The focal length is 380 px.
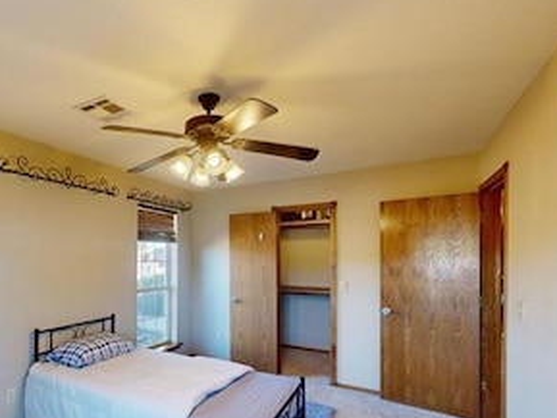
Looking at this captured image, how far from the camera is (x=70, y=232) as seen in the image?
3.00 meters

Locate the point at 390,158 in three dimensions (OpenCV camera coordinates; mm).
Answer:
(923, -418, 4020)

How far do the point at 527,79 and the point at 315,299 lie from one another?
12.6 ft

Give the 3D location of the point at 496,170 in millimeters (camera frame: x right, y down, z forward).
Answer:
(1461, -228, 3316)

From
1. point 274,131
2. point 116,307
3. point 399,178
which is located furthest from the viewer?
point 399,178

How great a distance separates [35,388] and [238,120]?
2.37m

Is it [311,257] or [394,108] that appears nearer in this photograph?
[394,108]

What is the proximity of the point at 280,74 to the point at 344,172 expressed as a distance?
2.39 metres

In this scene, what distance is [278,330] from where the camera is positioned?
434cm

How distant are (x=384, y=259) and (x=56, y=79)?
325 centimetres

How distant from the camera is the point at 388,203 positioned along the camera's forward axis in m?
4.07

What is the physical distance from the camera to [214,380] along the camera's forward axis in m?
2.48

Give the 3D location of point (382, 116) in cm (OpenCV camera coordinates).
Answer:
(60, -58, 288)

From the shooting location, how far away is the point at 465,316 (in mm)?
3710

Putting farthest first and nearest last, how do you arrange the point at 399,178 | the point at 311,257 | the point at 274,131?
1. the point at 311,257
2. the point at 399,178
3. the point at 274,131

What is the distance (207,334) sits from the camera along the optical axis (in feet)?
15.4

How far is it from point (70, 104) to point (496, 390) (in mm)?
3896

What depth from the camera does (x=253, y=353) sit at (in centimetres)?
438

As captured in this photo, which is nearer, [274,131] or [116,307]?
[274,131]

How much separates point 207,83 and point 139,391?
1873 mm

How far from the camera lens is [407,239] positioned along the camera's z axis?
3.96 meters

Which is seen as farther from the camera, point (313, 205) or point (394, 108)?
point (313, 205)

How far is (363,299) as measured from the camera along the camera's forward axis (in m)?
4.17
